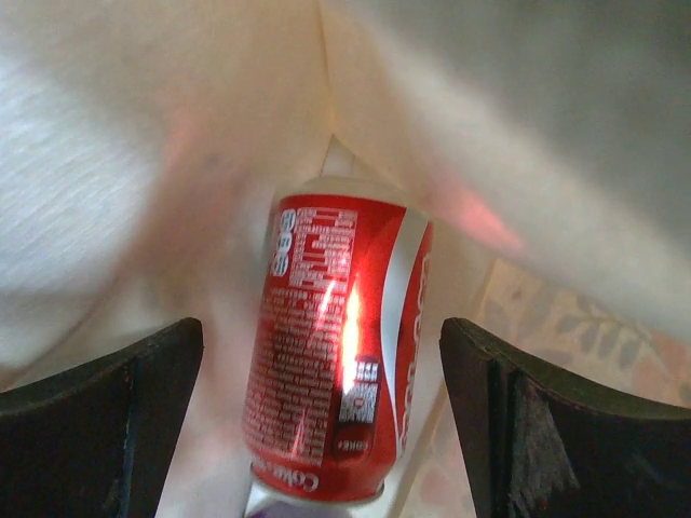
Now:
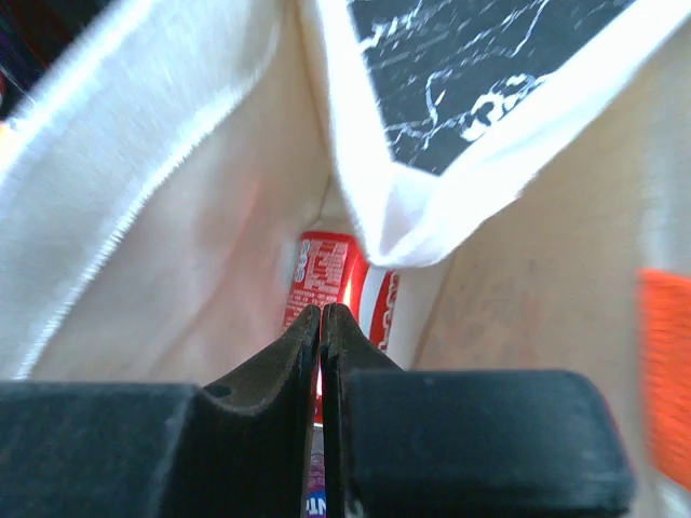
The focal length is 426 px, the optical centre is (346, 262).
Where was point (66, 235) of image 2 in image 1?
out of view
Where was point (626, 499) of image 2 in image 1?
on the gripper
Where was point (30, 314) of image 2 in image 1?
out of view
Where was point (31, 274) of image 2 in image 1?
out of view
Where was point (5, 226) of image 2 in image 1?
out of view
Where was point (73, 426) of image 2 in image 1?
on the gripper
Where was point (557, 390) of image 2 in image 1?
on the gripper
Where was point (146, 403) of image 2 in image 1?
on the gripper
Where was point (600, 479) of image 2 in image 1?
on the gripper
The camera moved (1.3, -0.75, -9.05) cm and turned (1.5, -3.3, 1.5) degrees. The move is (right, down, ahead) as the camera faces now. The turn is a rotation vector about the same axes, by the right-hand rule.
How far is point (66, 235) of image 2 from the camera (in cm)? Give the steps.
Match in image 1: out of view, so can't triangulate
Depth ≈ 7.6 cm
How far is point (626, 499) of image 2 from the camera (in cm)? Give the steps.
Match in image 1: it moves with the camera, so can't triangulate
Depth ≈ 2.9 cm
